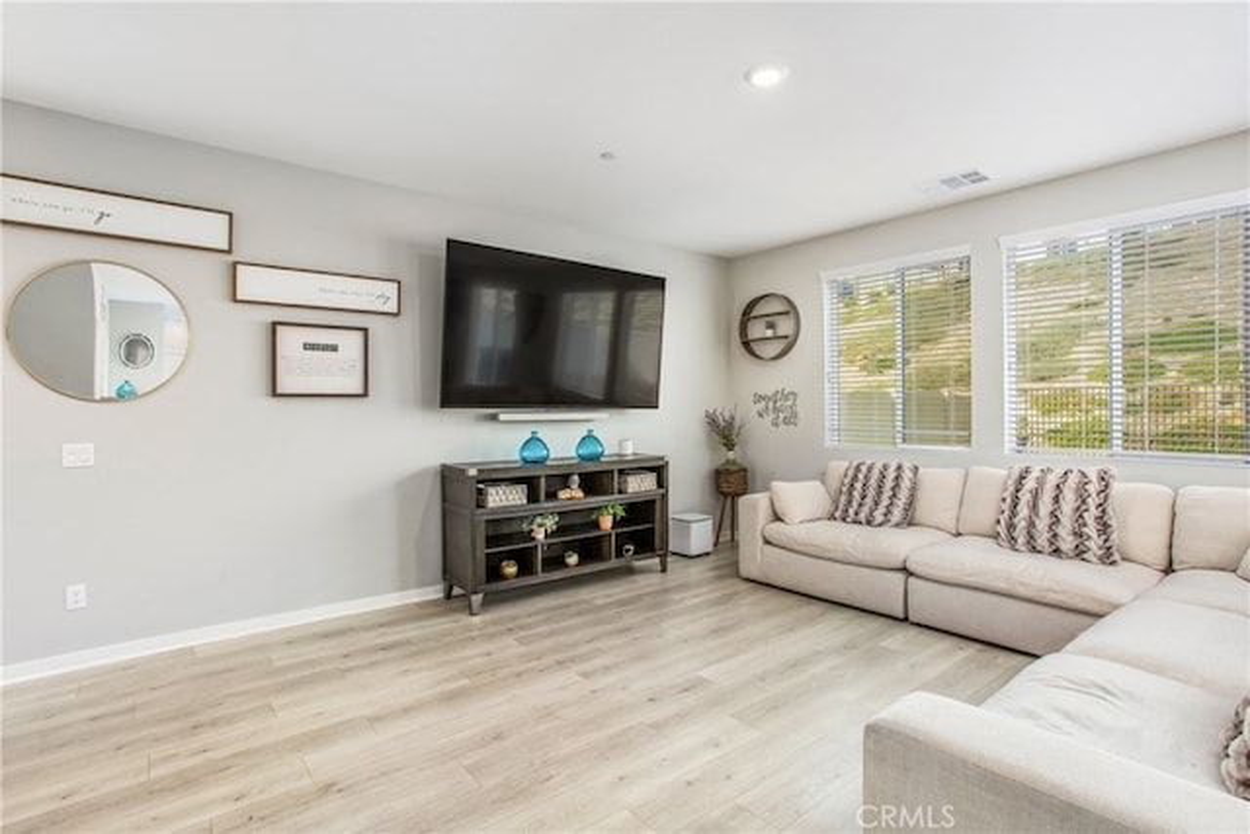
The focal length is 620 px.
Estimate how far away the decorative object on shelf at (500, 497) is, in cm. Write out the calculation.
Edges: (478, 496), (527, 494)
Physical size ≈ 30.2 cm
Apparent size = √((527 - 478)² + (496 - 494)²) = 49 px
Depth = focal length × physical size / apparent size = 620 × 30.2 / 49 = 382.1 cm
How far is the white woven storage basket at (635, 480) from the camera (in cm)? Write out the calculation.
Edges: (618, 483), (658, 479)
Physical size ≈ 29.1 cm
Apparent size = √((658 - 618)² + (483 - 479)²) = 40 px
Depth = focal length × physical size / apparent size = 620 × 29.1 / 40 = 451.1 cm
